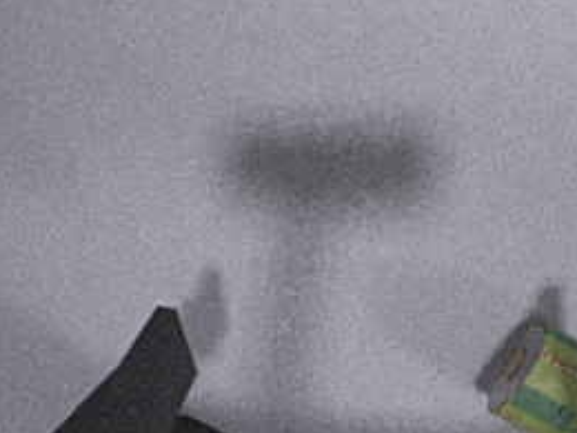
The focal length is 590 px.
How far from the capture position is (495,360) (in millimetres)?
187

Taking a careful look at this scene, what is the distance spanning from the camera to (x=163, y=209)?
22.0 cm

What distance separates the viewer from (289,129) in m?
0.198

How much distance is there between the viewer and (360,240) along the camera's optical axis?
195 mm

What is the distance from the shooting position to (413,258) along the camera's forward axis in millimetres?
190

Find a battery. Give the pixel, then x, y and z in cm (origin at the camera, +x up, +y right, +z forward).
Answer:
[564,398], at (-5.4, 7.4, 15.0)

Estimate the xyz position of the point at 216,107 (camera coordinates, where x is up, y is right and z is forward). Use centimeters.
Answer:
(3.7, -2.6, 20.6)

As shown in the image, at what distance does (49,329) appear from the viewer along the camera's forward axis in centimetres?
25.2

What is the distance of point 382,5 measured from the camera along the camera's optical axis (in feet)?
0.592

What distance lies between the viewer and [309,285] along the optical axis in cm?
20.4
